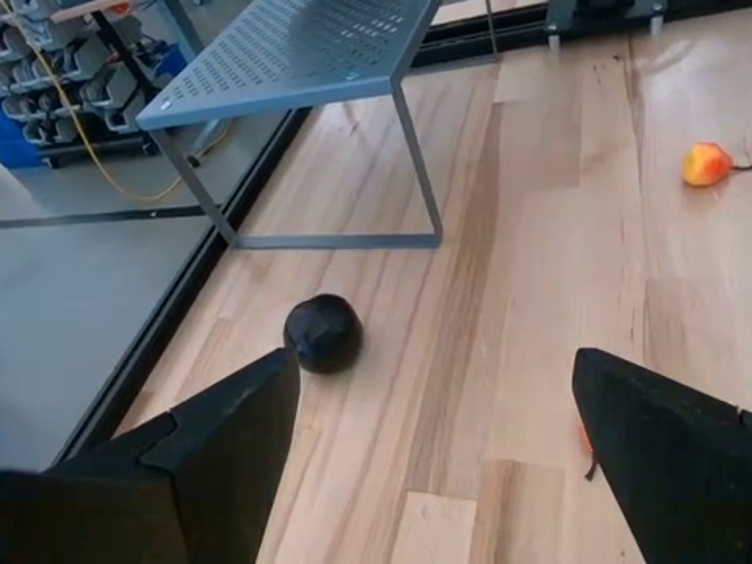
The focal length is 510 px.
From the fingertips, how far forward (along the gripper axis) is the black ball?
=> 8.7 inches.
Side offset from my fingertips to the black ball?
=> 2.3 inches to the left.
